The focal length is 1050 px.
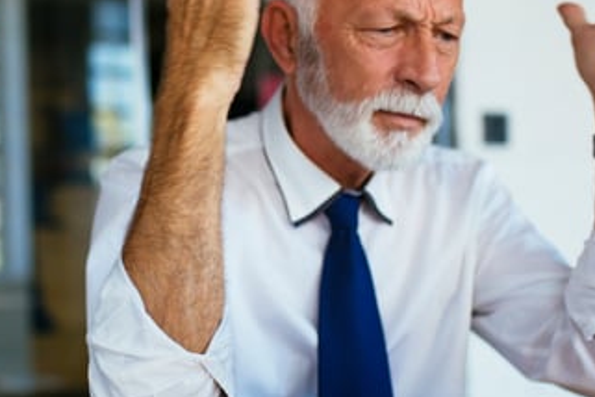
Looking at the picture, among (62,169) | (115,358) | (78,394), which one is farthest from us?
(62,169)

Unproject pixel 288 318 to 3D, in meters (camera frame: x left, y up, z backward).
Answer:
(0.01, -0.18, -1.55)

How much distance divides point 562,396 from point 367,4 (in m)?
1.86

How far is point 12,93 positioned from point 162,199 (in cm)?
756

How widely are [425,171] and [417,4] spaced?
286 millimetres

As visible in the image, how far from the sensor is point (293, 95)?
174 centimetres

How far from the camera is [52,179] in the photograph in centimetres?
821

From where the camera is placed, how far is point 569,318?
60.0 inches

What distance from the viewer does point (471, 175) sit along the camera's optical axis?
178 cm

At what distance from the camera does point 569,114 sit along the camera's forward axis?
3.07 m

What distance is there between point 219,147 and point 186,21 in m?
0.15

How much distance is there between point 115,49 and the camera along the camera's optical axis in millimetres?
9058

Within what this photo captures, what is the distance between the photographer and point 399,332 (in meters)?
1.63

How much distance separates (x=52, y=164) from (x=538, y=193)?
5.89 metres

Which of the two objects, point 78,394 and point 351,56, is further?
point 78,394

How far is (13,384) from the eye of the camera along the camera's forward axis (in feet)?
24.0

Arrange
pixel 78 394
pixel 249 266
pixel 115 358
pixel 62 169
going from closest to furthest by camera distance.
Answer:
pixel 115 358 → pixel 249 266 → pixel 78 394 → pixel 62 169

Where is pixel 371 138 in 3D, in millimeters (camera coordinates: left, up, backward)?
(-113, 92, -1623)

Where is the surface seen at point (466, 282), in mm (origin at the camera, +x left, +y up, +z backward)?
(-269, -135, -1691)

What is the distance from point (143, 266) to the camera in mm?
1195

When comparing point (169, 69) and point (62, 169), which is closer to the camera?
point (169, 69)

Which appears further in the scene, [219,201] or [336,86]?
[336,86]

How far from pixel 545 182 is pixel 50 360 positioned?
522cm
